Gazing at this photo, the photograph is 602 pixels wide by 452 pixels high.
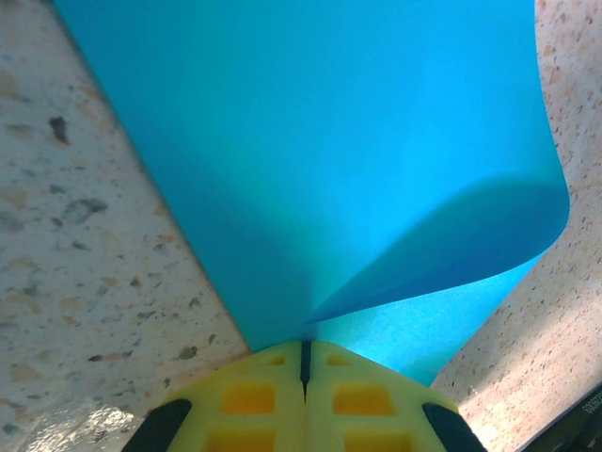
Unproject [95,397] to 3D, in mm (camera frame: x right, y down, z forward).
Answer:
(-39, 33, 69)

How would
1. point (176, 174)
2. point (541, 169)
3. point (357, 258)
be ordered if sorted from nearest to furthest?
point (176, 174) → point (357, 258) → point (541, 169)

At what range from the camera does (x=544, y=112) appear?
0.340 feet

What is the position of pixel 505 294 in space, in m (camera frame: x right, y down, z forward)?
(0.079, 0.026, 0.140)

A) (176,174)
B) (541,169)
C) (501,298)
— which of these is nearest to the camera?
(176,174)

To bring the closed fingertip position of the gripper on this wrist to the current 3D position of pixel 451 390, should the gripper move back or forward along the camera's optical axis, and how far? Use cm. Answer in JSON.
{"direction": "forward", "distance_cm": 5.9}

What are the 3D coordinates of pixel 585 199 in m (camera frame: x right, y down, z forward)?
(0.114, -0.011, 0.146)

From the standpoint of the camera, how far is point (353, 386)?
0.227 ft

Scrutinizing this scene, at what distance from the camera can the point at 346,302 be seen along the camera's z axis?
9.3 centimetres

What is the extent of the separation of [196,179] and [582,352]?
284 millimetres

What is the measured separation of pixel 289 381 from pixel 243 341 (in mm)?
18

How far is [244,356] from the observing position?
0.276ft

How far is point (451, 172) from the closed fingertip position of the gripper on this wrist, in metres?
0.061

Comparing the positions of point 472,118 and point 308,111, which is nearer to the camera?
point 308,111

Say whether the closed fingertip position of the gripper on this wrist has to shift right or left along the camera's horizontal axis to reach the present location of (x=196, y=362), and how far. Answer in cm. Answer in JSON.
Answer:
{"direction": "left", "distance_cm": 2.4}

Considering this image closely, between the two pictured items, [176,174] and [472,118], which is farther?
[472,118]

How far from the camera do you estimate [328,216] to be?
8.0 cm

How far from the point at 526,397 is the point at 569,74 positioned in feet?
0.619

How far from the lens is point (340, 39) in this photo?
0.065m

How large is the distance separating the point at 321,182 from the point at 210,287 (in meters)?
0.031

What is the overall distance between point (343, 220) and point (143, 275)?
0.043 meters

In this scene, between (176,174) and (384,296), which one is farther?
(384,296)

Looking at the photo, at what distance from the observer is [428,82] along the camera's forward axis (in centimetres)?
7.9

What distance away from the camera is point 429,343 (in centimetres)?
12.1

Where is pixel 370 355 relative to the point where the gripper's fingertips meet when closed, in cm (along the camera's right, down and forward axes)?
(1.9, 0.4, 1.3)

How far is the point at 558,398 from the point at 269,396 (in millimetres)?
277

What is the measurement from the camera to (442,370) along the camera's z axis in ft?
0.460
